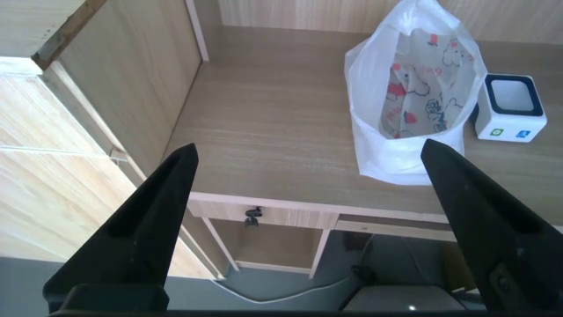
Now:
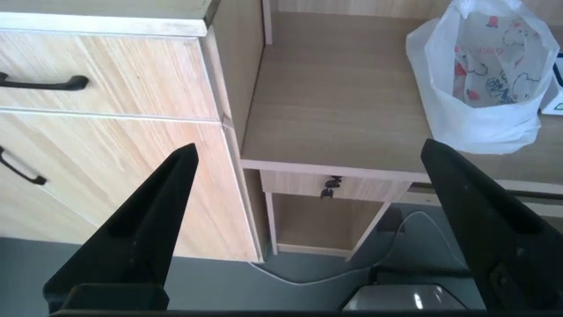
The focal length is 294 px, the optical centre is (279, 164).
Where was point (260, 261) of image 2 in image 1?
[220, 277]
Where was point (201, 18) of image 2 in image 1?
[30, 55]
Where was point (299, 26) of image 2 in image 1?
[242, 42]
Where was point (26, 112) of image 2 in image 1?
out of view
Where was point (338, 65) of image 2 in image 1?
[274, 84]
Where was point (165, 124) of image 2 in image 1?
[53, 156]
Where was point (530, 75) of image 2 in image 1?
[458, 100]
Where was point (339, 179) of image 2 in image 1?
[259, 209]
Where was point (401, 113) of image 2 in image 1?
[331, 137]
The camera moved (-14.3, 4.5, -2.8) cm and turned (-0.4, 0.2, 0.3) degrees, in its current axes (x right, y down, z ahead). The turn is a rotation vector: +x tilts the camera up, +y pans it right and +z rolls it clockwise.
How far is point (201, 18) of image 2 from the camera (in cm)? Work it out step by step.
In image 1: (30, 55)
Lens distortion: small
Without the rotation = (30, 55) rotated by (0.4, -0.2, -0.3) degrees = (27, 54)
Disparity in x = 27 - 201 = -174 px
Pixels from centre = 27 - 279 = -252 px
Depth = (focal length · move right - pixels from centre · move ahead) / disparity = (294 · (-14.3) - (-252) · (-2.8)) / (-174) = (-4204.2 - 705.6) / (-174) = -4909.8 / (-174) = 28.2 cm
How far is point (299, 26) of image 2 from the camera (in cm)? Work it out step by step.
In image 1: (242, 42)
Lens distortion: small
Without the rotation = (242, 42) rotated by (0.4, -0.2, -0.3) degrees = (240, 40)
Disparity in x = 240 - 299 = -59 px
Pixels from centre = 240 - 279 = -39 px
Depth = (focal length · move right - pixels from centre · move ahead) / disparity = (294 · (-14.3) - (-39) · (-2.8)) / (-59) = (-4204.2 - 109.2) / (-59) = -4313.4 / (-59) = 73.1 cm
